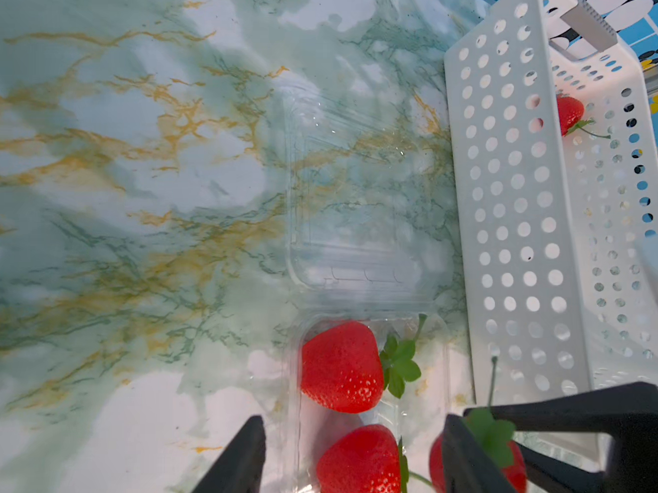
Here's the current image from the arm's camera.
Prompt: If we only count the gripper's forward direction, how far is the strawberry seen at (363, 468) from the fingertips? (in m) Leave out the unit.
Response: 0.035

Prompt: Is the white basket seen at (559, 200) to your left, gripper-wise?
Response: No

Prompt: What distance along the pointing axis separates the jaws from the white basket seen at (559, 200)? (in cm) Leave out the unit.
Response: 12.5

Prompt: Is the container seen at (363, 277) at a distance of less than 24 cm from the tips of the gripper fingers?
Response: Yes

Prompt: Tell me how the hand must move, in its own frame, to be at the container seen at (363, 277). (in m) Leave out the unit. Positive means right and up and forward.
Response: 0.010, -0.022, 0.113

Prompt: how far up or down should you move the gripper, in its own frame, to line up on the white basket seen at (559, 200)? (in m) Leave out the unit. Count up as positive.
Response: 0.020

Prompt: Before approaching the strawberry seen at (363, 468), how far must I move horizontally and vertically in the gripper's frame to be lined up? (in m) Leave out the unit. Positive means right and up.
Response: 0.008, -0.074

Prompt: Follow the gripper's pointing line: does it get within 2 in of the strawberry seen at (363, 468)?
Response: No

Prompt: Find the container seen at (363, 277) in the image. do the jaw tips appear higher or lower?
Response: Lower

